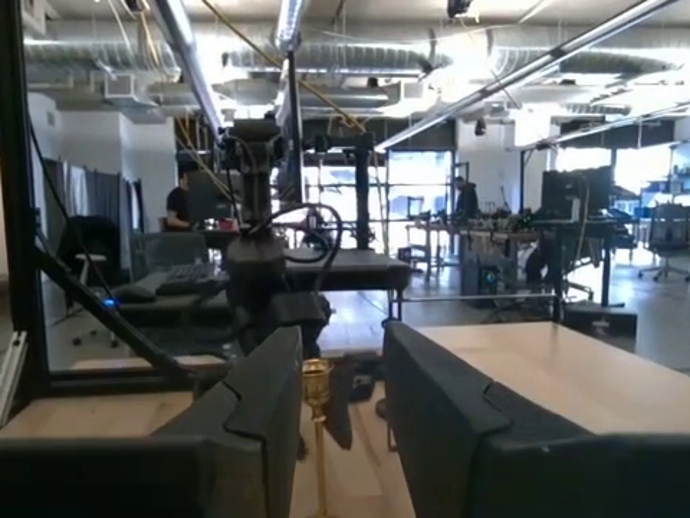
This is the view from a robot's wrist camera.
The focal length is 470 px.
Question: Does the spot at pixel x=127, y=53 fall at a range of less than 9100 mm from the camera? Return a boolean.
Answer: True

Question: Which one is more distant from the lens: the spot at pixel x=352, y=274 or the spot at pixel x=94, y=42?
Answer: The spot at pixel x=94, y=42.

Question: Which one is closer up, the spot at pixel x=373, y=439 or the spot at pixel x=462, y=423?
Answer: The spot at pixel x=462, y=423.

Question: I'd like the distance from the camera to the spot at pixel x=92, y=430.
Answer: 578 mm.

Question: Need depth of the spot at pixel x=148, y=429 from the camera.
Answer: 587 mm.

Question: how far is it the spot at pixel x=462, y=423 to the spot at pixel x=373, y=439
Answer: 554 mm.

